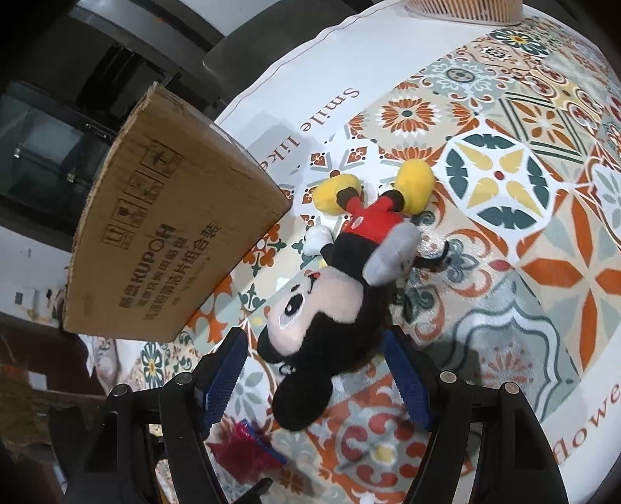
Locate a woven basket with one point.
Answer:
[465,9]

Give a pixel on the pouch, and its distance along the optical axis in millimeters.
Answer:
(244,445), 150 millimeters

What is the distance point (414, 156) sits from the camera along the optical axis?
160 millimetres

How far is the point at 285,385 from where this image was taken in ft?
0.344

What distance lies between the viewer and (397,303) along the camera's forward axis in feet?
0.473

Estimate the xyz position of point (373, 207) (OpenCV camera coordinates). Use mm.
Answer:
(33, -33, 127)

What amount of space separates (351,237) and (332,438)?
13.9 centimetres

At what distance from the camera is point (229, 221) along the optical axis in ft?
0.582

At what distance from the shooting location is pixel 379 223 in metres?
0.121

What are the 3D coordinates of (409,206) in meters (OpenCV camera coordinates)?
(0.056, -0.036, 0.130)

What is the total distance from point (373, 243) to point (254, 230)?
0.391ft

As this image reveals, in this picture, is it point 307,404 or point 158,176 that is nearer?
point 307,404

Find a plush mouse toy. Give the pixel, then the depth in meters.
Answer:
(330, 294), 0.108 meters

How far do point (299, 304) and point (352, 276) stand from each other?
29mm

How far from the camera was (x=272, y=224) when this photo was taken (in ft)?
0.691

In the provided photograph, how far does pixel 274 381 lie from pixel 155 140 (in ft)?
0.616

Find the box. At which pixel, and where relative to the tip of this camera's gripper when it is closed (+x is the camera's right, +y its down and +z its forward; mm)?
(163, 248), offset (-116, -51, 26)

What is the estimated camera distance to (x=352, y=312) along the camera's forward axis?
0.344ft

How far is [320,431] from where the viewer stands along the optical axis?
14.5 cm

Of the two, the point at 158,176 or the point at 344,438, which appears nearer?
the point at 158,176

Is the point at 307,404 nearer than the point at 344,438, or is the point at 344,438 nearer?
the point at 307,404
